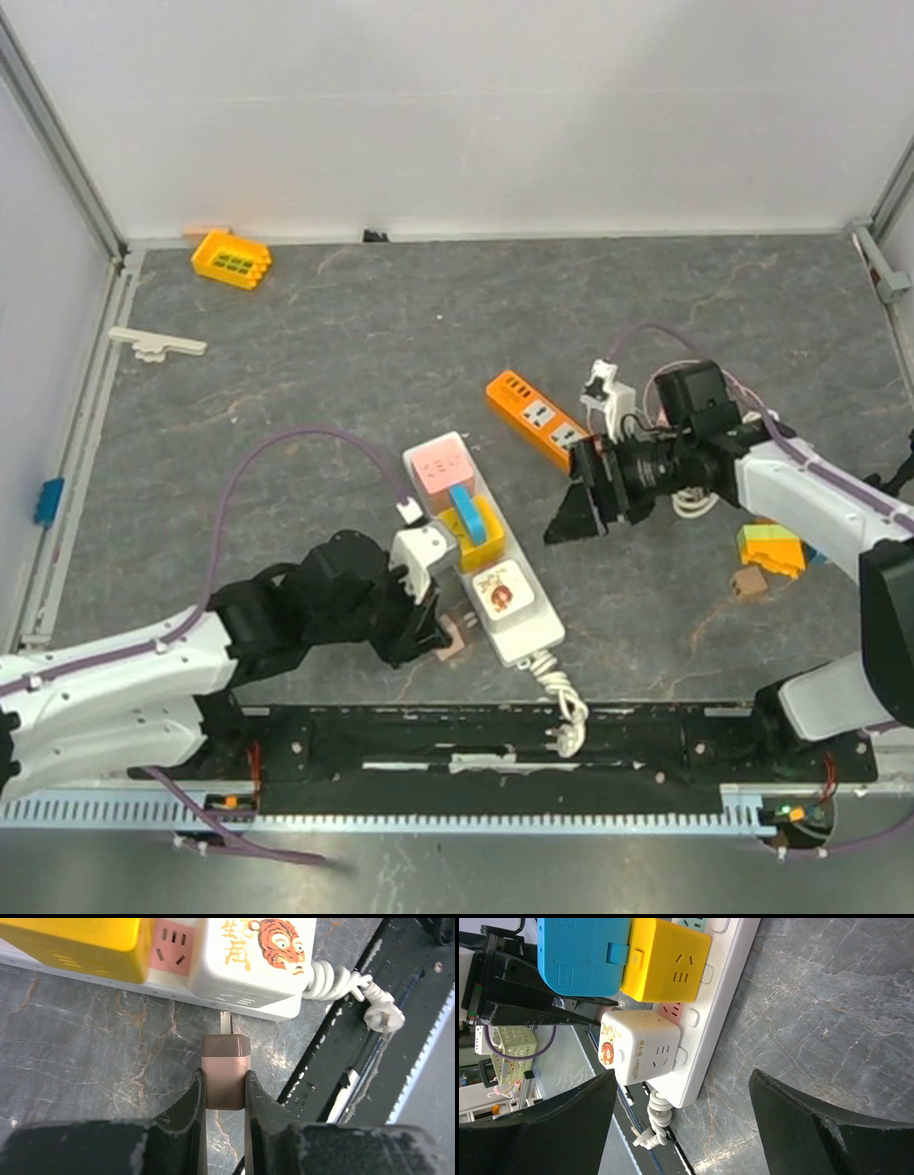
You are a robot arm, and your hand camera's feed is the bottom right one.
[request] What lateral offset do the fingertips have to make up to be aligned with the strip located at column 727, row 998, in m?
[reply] 0.040 m right.
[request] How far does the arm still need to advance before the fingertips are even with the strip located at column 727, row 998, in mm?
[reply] ~86 mm.
